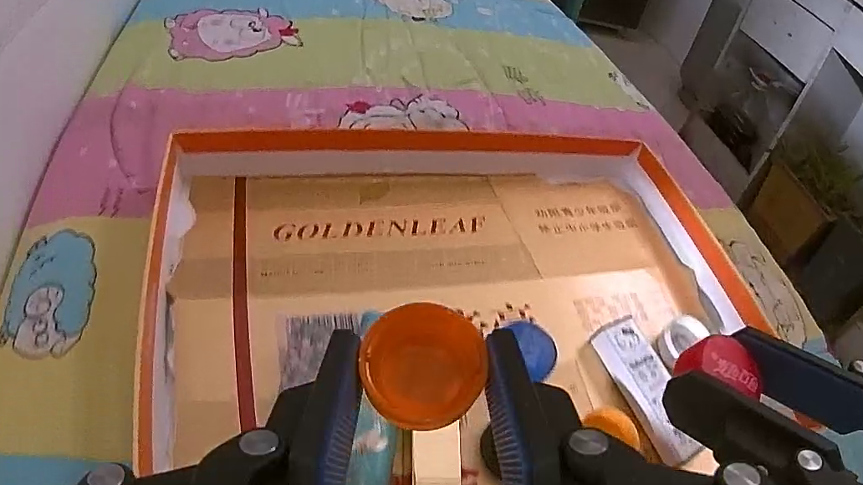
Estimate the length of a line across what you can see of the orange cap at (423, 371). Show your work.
True size ≈ 3.1 cm
Edges: (420, 302), (426, 431)
Size in pixels = √((426 − 420)² + (431 − 302)²) = 129 px
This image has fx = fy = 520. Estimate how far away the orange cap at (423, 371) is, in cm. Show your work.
Depth = focal length × true size ÷ size in pixels = 520 × 3.1 ÷ 129 = 12.5 cm
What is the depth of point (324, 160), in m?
0.277
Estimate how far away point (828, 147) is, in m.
1.157
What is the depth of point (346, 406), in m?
0.097
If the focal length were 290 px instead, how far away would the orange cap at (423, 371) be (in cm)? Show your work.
Depth = focal length × true size ÷ size in pixels = 290 × 3.1 ÷ 129 = 7.0 cm
